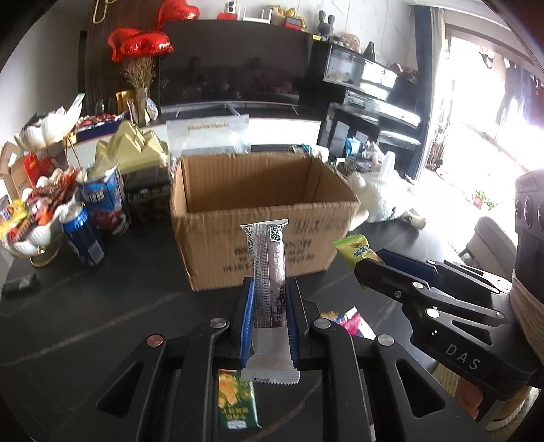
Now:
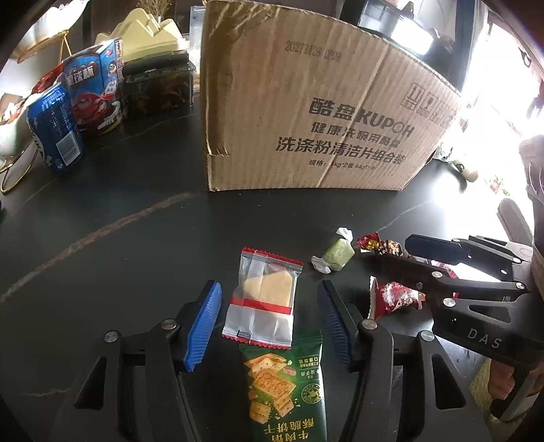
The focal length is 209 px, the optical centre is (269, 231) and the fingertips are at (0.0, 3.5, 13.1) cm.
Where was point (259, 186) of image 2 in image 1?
[220, 287]
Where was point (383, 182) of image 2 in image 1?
[305, 270]
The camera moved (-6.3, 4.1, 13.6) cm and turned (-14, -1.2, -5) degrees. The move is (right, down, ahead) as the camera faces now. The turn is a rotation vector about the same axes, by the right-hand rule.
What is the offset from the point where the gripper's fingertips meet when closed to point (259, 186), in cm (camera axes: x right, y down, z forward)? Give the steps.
Match in image 1: (220, 287)
Lens distortion: too large to triangulate
Estimated depth ≈ 18.0 cm
Right of the camera = (x − centre x) × depth / focal length = (259 − 269) × 18.0 / 209 = -0.9 cm
Down from the camera = (y − centre y) × depth / focal length = (186 − 231) × 18.0 / 209 = -3.9 cm
From the fingertips = (right, down, depth) − fingertips = (-0.9, -3.9, 18.0) − (0.0, 3.5, 13.1) = (-0.9, -7.4, 4.9) cm
Would the fingertips close on that exact spot? no
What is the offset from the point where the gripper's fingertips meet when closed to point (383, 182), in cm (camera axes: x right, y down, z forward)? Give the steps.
Match in image 1: (305, 270)
Lens distortion: too large to triangulate
Estimated depth ≈ 20.3 cm
Right of the camera ≈ 12.6 cm
Down from the camera ≈ -5.4 cm
From the fingertips = (right, down, depth) − fingertips = (12.6, -5.4, 20.3) − (0.0, 3.5, 13.1) = (12.6, -8.9, 7.2) cm
Would the fingertips close on that exact spot? no
